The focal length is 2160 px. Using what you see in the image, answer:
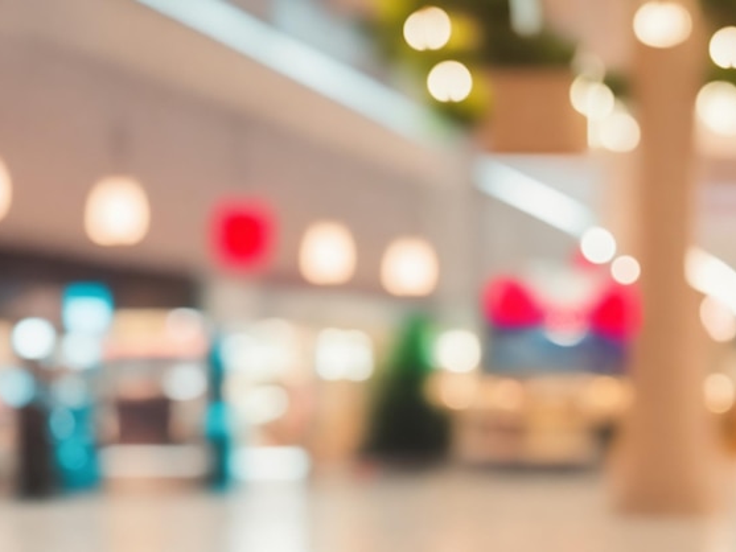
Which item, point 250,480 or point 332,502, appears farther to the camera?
point 250,480

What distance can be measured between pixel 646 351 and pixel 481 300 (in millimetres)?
12046

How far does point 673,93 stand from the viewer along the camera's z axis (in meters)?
11.9

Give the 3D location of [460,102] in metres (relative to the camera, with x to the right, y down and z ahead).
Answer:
(0.57, -1.06, 13.19)

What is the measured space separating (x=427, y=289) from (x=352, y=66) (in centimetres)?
235

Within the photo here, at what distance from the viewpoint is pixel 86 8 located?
44.5ft

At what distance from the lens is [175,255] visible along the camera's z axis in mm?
16013

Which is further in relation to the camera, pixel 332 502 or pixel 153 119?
pixel 153 119

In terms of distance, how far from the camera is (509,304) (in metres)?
20.1

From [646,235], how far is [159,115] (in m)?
5.06

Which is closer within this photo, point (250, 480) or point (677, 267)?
point (677, 267)

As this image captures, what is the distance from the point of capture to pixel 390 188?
71.2 ft

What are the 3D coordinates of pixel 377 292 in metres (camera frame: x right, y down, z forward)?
(0.09, 0.17, 21.65)

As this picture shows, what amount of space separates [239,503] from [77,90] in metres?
3.04

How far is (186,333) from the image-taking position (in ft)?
56.3

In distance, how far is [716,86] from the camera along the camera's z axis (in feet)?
45.2

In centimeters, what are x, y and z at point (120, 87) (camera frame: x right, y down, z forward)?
(-172, -131, 1504)

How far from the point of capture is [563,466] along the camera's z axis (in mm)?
19539

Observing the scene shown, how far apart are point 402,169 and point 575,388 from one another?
363 centimetres

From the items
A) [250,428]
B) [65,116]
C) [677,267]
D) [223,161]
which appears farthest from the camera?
[250,428]

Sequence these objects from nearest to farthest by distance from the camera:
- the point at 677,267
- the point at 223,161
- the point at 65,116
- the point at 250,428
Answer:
the point at 677,267 < the point at 65,116 < the point at 223,161 < the point at 250,428

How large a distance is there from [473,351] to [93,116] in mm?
8940

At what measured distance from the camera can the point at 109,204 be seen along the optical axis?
44.4ft
